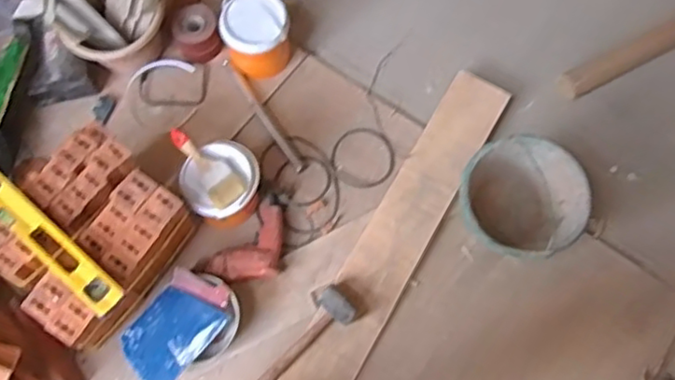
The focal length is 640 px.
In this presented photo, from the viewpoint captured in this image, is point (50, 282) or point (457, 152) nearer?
point (50, 282)

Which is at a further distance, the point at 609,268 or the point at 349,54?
the point at 349,54

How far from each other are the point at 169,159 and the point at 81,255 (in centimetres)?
35.8

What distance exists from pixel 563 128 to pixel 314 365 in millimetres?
853

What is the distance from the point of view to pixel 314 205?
5.071ft

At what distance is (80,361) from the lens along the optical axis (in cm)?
139.6

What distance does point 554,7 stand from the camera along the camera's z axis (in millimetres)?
1771

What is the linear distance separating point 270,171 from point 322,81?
28.3 cm

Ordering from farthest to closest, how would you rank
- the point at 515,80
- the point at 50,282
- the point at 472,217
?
the point at 515,80, the point at 472,217, the point at 50,282

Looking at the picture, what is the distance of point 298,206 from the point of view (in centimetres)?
154.4

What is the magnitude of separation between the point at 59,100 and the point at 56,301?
586 millimetres

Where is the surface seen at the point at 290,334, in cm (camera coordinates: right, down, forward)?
(-10.5, 32.5, 143.9)

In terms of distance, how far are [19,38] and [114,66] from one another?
22.3 centimetres

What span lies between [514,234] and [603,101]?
455 mm

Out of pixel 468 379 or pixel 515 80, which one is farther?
pixel 515 80

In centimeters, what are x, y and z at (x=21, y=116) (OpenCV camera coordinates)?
(-77.9, -18.2, 157.8)

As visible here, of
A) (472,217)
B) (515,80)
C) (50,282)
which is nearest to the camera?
(50,282)

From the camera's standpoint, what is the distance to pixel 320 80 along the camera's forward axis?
5.441 ft

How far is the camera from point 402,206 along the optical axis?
1.52 m

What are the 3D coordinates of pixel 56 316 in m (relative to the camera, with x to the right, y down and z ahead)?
(-0.536, 0.240, 1.224)

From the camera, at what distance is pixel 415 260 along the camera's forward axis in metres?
1.50

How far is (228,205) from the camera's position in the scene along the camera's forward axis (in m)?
1.36

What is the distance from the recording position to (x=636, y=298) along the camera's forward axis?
1506mm
